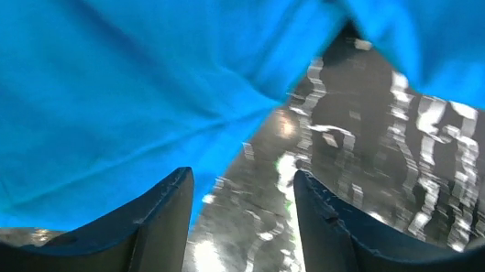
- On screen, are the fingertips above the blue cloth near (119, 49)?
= no
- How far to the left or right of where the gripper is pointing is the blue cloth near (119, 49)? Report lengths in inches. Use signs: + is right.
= -2
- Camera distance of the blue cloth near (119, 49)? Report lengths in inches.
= 6
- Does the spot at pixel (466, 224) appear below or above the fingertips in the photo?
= below
